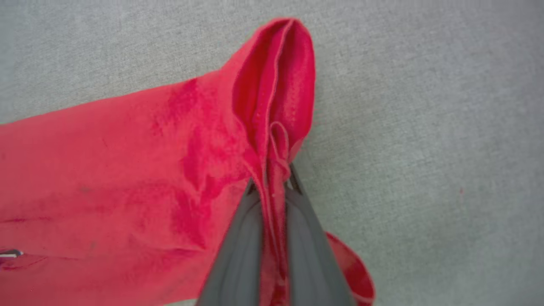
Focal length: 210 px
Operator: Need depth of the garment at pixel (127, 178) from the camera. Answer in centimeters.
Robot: Looks like 13.9 cm.
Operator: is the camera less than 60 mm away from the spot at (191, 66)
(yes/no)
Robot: No
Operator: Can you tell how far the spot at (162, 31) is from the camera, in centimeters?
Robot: I'd estimate 15.1 cm.
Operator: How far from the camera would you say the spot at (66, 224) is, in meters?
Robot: The spot at (66, 224) sits about 0.142 m away.
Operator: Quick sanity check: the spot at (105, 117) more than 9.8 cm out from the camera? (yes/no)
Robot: Yes
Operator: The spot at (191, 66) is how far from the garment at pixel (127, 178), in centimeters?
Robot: Around 8.8 cm.
